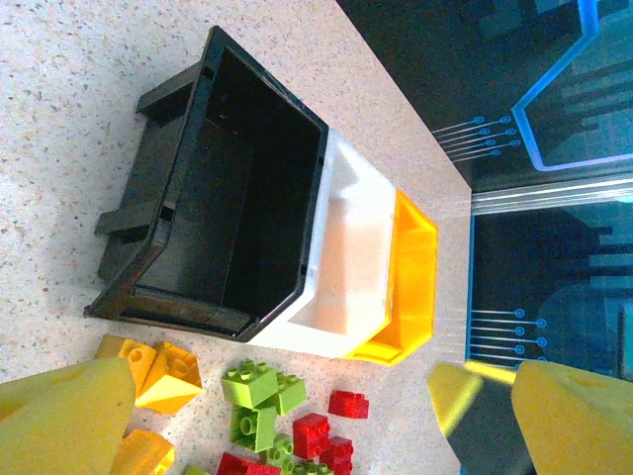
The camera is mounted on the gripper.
- Would pulling the black bin at (210, 230) to the right bring it closer to the centre of the photo?
(A) yes
(B) no
- (A)
- Which side of the image, left or right, is nearer to the black bin at (210, 230)?
(A) right
(B) left
- (B)
- In image terms, which way, right or left, should the gripper shift to go from the lime green studded lego at (249, 385) over to the red block at (348, 405)?
(A) right
(B) left
- (A)
- If the lime green studded lego at (249, 385) were moved farther out on its current side of the gripper, which way would it go in the image, right or left?
(A) right
(B) left
- (B)
- Suppose the image were accidentally flipped horizontally. Would the red block at (348, 405) then show up to the right or left of the lime green block at (251, 425)?
(A) left
(B) right
- (A)
